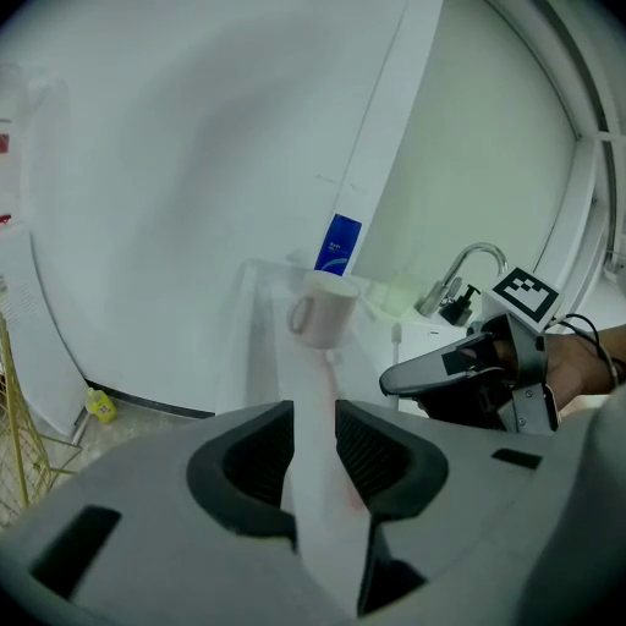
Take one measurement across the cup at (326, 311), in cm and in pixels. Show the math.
Real size ≈ 7.1 cm
Opposite edges: (299, 299), (347, 321)
Size in pixels = √((347 − 299)² + (321 − 299)²) = 53 px
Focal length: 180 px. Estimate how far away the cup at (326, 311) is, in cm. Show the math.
Distance from the camera = focal length × real size / size in pixels = 180 × 7.1 / 53 = 24.1 cm
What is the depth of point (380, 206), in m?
0.506
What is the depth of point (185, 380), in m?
0.548
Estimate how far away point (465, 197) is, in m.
0.509
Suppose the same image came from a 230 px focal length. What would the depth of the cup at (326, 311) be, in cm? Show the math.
Distance from the camera = focal length × real size / size in pixels = 230 × 7.1 / 53 = 30.8 cm
